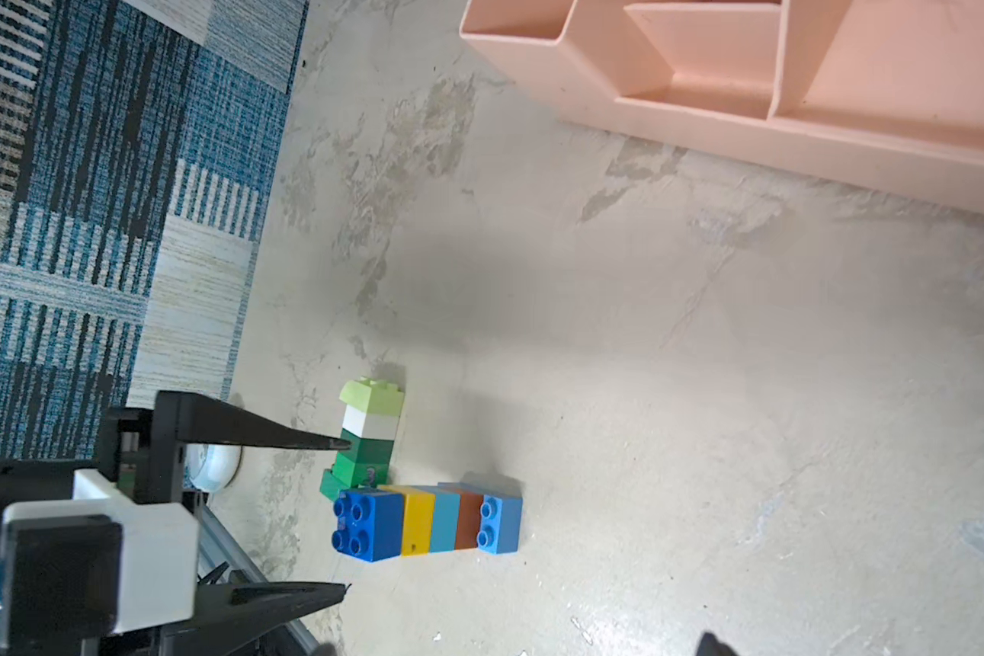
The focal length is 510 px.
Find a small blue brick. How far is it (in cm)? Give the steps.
Location: (370, 512)
Edges: (366, 560), (370, 489)
Size in pixels = √((370 - 366)² + (560 - 489)²) = 71 px
True size ≈ 3.6 cm
Depth = focal length × true size / size in pixels = 510 × 3.6 / 71 = 25.9 cm
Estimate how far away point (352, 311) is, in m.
0.508
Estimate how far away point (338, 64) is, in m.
0.614
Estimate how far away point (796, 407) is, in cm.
22.8
